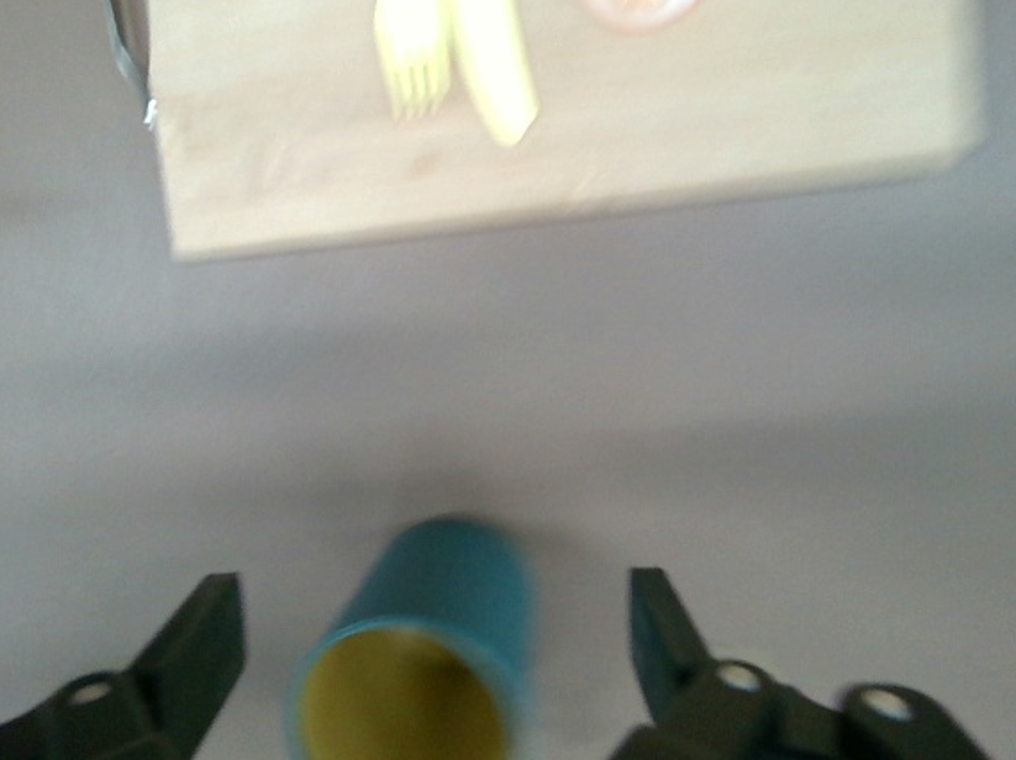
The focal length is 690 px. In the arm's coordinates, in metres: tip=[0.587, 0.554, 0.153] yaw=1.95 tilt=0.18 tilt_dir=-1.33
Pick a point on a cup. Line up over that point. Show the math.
Cup: at (440, 616)
Where the gripper would land: (514, 437)
Offset right in the image ≈ -0.014 m
Offset up in the image ≈ -0.038 m
Image right, in the arm's axes = (cos(yaw), sin(yaw)) = (cos(1.95), sin(1.95)) = (-0.370, 0.929)
Image up, in the arm's axes = (-sin(yaw), cos(yaw)) = (-0.929, -0.370)
Move = offset right × image right + offset up × image up = -0.014 × (-0.370, 0.929) + (-0.038) × (-0.929, -0.370) = (0.040, 0.001) m
Target = tip + move = (0.587, 0.554) + (0.040, 0.001) = (0.627, 0.555) m
Length of the move = √(0.040² + 0.001²) = 0.040 m
Lined up already (within 0.02 m)? 0.040 ≥ 0.02, so no
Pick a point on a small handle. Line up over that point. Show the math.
Small handle: at (127, 18)
Where the gripper would land: (514, 437)
Offset right in the image ≈ -0.173 m
Offset up in the image ≈ 0.192 m
Image right, in the arm's axes = (cos(yaw), sin(yaw)) = (cos(1.95), sin(1.95)) = (-0.370, 0.929)
Image up, in the arm's axes = (-sin(yaw), cos(yaw)) = (-0.929, -0.370)
Move = offset right × image right + offset up × image up = -0.173 × (-0.370, 0.929) + 0.192 × (-0.929, -0.370) = (-0.114, -0.232) m
Target = tip + move = (0.587, 0.554) + (-0.114, -0.232) = (0.473, 0.322) m
Length of the move = √((-0.114)² + (-0.232)²) = 0.258 m
Lined up already (within 0.02 m)? 0.258 ≥ 0.02, so no
